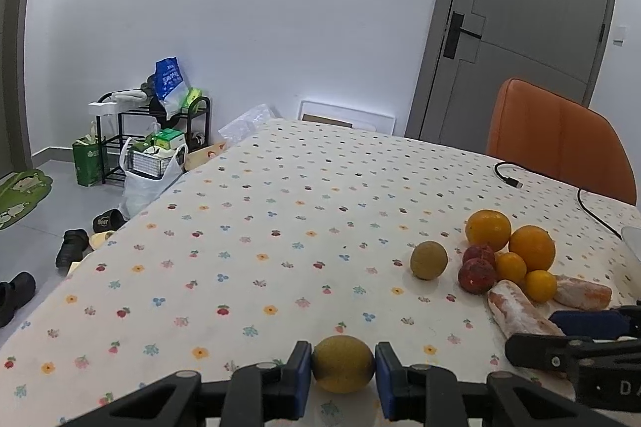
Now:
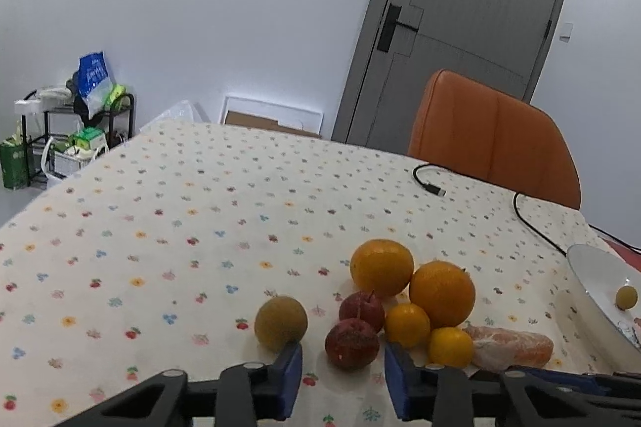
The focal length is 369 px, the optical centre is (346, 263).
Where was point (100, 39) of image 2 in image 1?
[172, 45]
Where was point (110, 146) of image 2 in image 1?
[190, 147]
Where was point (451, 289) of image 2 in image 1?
[541, 244]
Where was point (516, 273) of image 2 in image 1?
[582, 247]
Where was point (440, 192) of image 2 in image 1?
[518, 184]
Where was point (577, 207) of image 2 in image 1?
[634, 203]
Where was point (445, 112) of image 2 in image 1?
[516, 116]
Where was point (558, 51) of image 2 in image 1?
[613, 55]
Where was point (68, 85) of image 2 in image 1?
[143, 88]
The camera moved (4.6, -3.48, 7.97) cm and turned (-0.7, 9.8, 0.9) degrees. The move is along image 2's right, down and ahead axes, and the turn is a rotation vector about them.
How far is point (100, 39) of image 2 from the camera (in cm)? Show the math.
In image 1: (172, 45)
Lens distortion: too large to triangulate
Estimated depth ~ 126.0 cm
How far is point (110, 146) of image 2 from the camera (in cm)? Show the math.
In image 1: (190, 147)
Lens distortion: too large to triangulate
Estimated depth ~ 139.2 cm
